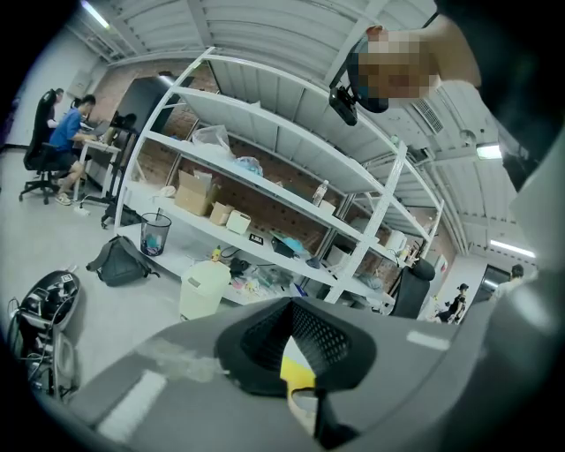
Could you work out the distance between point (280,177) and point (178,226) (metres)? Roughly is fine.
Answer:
~1.22 m
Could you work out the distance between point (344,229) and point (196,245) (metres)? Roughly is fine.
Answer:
~1.32 m
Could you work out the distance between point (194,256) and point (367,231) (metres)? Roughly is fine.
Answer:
~1.42 m
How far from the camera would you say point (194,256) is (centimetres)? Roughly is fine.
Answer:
About 101 cm.
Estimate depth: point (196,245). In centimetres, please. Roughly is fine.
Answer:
Approximately 115 cm.
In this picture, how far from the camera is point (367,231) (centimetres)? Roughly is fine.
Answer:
Its depth is about 91 cm.
